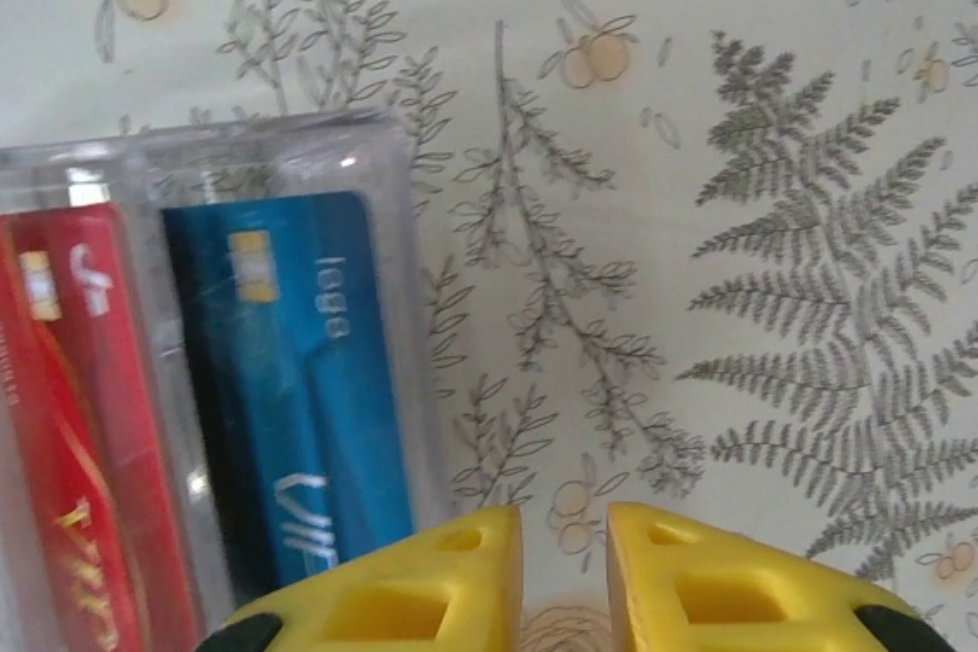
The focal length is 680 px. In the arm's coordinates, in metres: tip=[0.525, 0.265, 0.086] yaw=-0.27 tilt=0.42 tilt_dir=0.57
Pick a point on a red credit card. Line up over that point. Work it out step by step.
Red credit card: pixel (116, 511)
Going straight down, the gripper lands at: (481, 398)
Offset right in the picture ≈ -0.065 m
Offset up in the picture ≈ -0.002 m
Picture right, in the arm's axes = (cos(yaw), sin(yaw)) = (cos(-0.27), sin(-0.27)) = (0.964, -0.267)
Picture up, in the arm's axes = (-sin(yaw), cos(yaw)) = (0.267, 0.964)
Move = offset right × picture right + offset up × picture up = -0.065 × (0.964, -0.267) + (-0.002) × (0.267, 0.964) = (-0.063, 0.015) m
New position = tip + move = (0.525, 0.265) + (-0.063, 0.015) = (0.462, 0.280) m
Distance to move = √((-0.063)² + 0.015²) = 0.065 m
Lined up before moving (within 0.02 m)? 0.065 ≥ 0.02, so no
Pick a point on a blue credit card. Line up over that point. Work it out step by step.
Blue credit card: pixel (285, 343)
Going straight down, the gripper lands at: (481, 398)
Offset right in the picture ≈ -0.036 m
Offset up in the picture ≈ 0.025 m
Picture right, in the arm's axes = (cos(yaw), sin(yaw)) = (cos(-0.27), sin(-0.27)) = (0.964, -0.267)
Picture up, in the arm's axes = (-sin(yaw), cos(yaw)) = (0.267, 0.964)
Move = offset right × picture right + offset up × picture up = -0.036 × (0.964, -0.267) + 0.025 × (0.267, 0.964) = (-0.028, 0.034) m
New position = tip + move = (0.525, 0.265) + (-0.028, 0.034) = (0.497, 0.299) m
Distance to move = √((-0.028)² + 0.034²) = 0.044 m
Lined up before moving (within 0.02 m)? 0.044 ≥ 0.02, so no
